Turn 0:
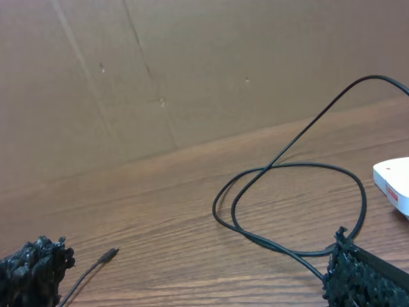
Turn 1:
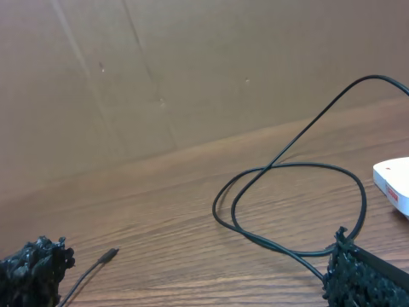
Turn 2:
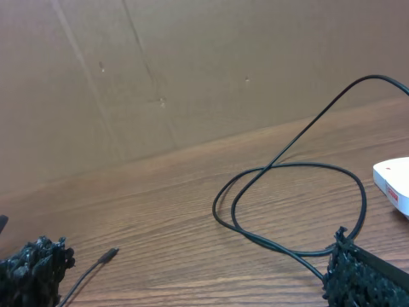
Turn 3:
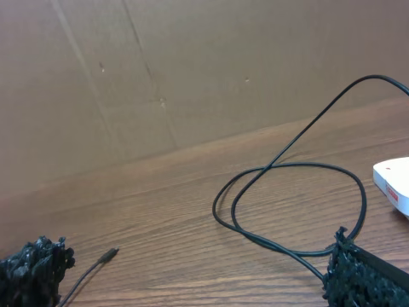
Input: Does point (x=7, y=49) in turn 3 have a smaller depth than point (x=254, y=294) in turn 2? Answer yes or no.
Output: no
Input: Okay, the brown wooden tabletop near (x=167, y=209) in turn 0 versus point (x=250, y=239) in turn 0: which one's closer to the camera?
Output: point (x=250, y=239) in turn 0
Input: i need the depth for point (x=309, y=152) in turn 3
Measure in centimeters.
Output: 47.9 cm
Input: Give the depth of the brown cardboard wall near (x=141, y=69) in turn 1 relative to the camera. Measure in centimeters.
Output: 59.0 cm
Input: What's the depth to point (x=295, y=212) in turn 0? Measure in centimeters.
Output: 36.3 cm
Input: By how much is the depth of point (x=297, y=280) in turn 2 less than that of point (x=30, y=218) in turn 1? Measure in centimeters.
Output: 29.7 cm
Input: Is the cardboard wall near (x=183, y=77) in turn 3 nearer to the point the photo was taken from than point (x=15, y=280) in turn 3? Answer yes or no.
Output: no
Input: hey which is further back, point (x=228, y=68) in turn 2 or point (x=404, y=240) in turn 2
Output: point (x=228, y=68) in turn 2
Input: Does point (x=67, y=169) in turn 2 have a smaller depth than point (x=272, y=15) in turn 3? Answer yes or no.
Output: no
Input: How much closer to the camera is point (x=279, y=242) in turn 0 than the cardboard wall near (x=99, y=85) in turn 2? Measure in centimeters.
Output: 28.5 cm
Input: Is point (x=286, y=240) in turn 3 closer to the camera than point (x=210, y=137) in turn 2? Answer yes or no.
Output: yes
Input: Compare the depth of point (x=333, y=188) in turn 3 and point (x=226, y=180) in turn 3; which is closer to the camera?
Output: point (x=333, y=188) in turn 3
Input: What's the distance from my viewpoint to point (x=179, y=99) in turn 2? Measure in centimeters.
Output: 61.0 cm
